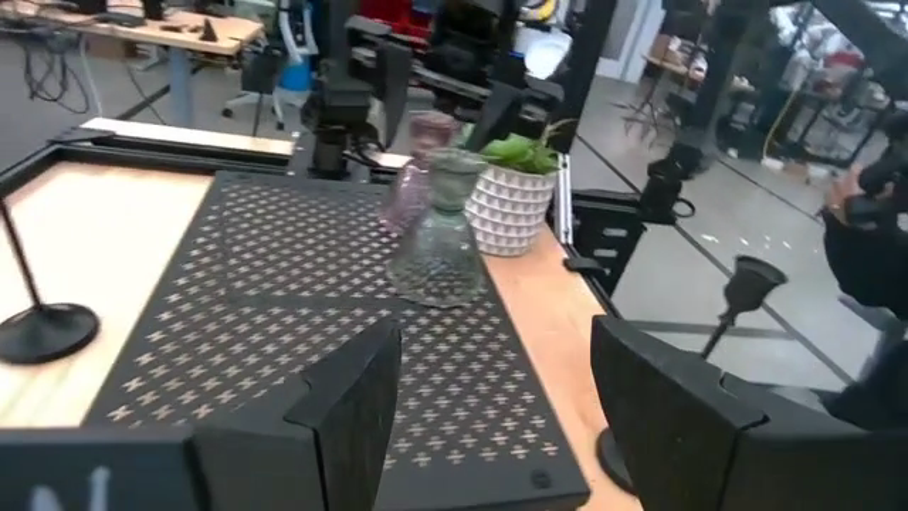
Input: Quick one: lateral offset from the jaws to the black holder at (51, 328) (centimetres)? Tell me briefly.
Output: Best guess: 35.1 cm left.
Input: How much more forward travel do the fingers need to be level with the black holder at (51, 328) (centimetres)? Tell me briefly.
Output: Roughly 24.1 cm.
